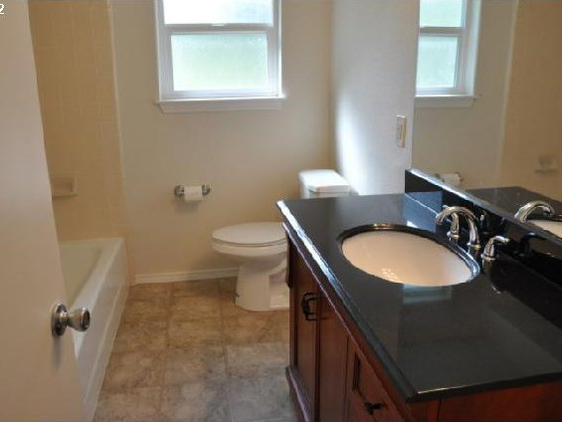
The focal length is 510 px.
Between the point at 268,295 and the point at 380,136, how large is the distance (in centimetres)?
114

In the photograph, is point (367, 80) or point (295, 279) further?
point (367, 80)

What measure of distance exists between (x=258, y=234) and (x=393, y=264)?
4.50 ft

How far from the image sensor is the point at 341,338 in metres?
1.35

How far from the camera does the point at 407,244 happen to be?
1643 mm

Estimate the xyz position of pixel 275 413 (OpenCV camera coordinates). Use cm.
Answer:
(-2, 83, 210)

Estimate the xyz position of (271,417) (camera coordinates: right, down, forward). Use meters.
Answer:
(-0.04, 0.83, 2.07)

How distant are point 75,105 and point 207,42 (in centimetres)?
86

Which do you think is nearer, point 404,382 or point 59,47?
point 404,382

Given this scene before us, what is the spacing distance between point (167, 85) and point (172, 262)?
1129mm

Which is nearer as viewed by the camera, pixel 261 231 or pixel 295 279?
pixel 295 279

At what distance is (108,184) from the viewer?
3.08 m

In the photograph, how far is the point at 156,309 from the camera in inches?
119

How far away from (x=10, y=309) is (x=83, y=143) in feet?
7.58

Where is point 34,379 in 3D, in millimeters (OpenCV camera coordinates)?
(-445, 304, 925)

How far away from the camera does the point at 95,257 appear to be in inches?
116

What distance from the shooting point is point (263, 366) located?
2.43 metres

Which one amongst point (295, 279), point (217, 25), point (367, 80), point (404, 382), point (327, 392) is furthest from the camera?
point (217, 25)

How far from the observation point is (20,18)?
3.07ft

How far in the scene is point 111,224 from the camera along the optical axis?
10.3ft

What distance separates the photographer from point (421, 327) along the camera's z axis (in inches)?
40.1

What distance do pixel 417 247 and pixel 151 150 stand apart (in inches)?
78.5

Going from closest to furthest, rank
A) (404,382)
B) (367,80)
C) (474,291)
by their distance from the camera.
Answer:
(404,382)
(474,291)
(367,80)
